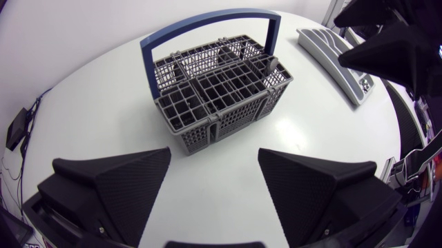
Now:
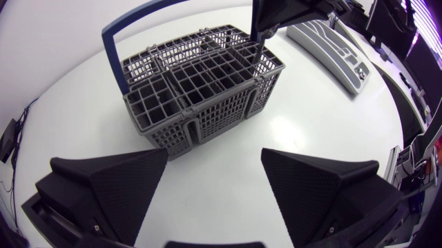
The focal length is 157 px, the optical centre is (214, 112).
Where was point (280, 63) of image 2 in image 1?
[289, 76]
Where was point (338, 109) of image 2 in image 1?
[339, 117]
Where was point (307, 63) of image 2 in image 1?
[315, 72]
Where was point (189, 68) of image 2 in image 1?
[212, 77]
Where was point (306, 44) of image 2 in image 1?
[315, 53]
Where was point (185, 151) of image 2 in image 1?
[203, 147]
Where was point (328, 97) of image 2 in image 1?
[331, 105]
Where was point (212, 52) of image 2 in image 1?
[231, 63]
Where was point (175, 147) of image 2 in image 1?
[196, 144]
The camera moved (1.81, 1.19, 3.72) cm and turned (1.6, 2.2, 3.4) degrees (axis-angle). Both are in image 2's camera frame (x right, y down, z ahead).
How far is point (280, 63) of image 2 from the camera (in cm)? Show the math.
Same point in image 1: (289, 76)
Lens distortion: too large to triangulate
Depth ≈ 21.2 cm
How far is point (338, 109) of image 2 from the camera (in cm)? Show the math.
Same point in image 1: (339, 117)
Lens distortion: too large to triangulate
Depth ≈ 31.8 cm
